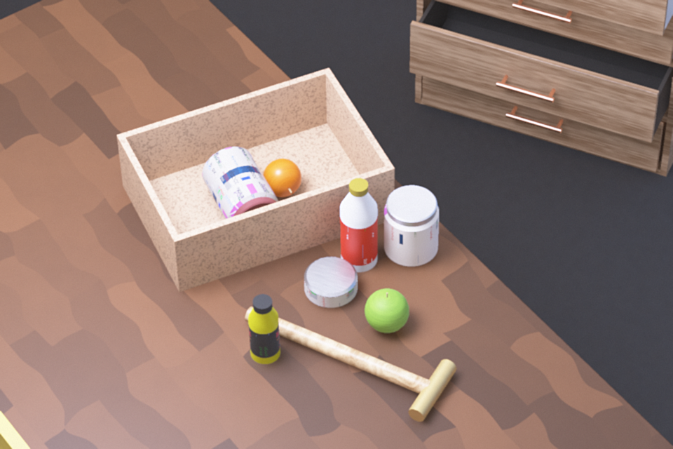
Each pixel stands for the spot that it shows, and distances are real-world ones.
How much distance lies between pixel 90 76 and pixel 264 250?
21.50 inches

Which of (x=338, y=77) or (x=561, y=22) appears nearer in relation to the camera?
(x=561, y=22)

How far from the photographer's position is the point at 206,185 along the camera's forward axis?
368.2 cm

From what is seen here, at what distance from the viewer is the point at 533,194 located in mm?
4812

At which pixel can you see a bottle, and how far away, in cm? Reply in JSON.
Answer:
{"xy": [263, 330], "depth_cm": 341.1}

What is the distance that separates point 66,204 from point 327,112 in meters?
0.471

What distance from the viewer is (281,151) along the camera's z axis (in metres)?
3.781

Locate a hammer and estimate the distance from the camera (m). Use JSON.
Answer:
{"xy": [376, 366], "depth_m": 3.434}

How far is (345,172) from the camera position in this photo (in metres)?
3.747

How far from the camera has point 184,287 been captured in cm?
357.0

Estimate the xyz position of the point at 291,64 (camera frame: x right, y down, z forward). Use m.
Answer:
(-0.104, -0.367, 5.103)

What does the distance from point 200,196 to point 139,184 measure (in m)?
0.148

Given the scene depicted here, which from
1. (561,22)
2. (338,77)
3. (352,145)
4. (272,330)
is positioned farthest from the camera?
(338,77)

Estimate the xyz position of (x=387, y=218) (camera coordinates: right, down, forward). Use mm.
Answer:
(81, -9, 3554)

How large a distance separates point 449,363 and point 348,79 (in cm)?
172.7

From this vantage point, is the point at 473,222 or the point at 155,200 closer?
the point at 155,200

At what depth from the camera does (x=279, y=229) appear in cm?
357.2

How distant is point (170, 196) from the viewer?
3713 millimetres

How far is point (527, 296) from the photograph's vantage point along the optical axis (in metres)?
4.615
